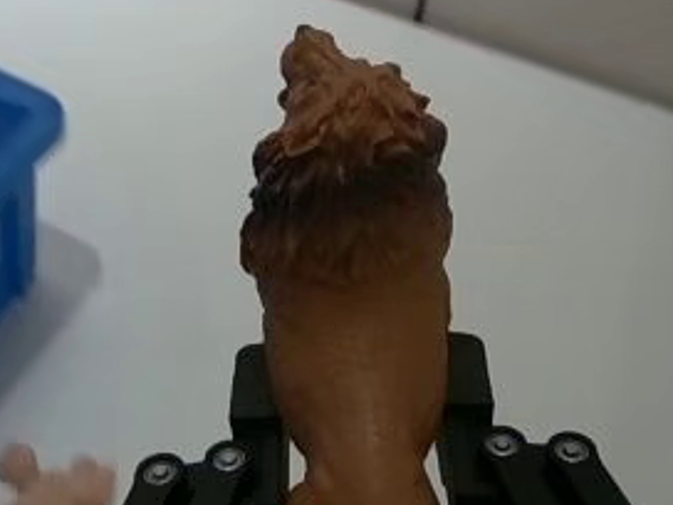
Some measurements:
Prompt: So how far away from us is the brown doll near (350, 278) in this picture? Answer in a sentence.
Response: The scene depth at the brown doll near (350, 278) is 6.0 in.

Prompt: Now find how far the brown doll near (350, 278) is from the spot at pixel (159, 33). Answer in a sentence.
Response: Measured point to point, the spot at pixel (159, 33) and the brown doll near (350, 278) are 13.1 in apart.

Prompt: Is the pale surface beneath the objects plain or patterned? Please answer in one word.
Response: Plain

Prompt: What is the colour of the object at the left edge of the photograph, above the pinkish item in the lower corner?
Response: The object at the left edge is blue.

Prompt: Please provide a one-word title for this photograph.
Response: Grasped

